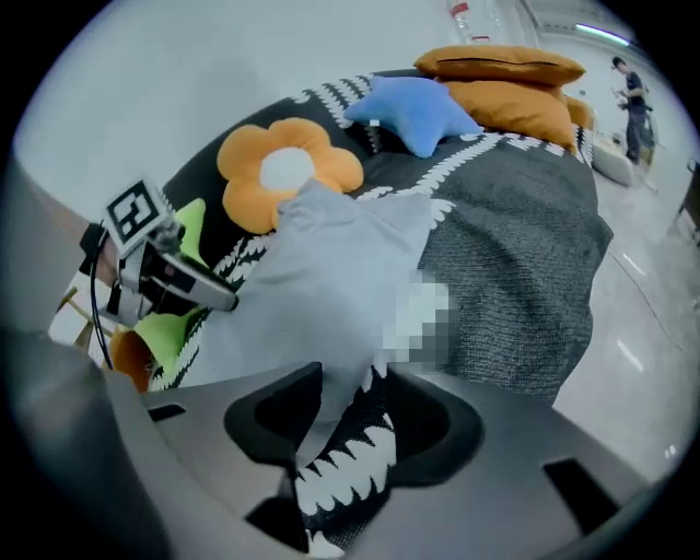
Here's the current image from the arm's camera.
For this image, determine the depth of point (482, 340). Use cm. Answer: 10.0 cm
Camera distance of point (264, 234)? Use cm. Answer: 34.0 cm
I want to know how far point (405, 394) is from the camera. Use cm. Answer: 7.5 cm
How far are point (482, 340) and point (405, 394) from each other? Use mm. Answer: 75 mm
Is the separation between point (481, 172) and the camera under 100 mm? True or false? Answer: False
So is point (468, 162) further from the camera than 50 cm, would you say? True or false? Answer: False
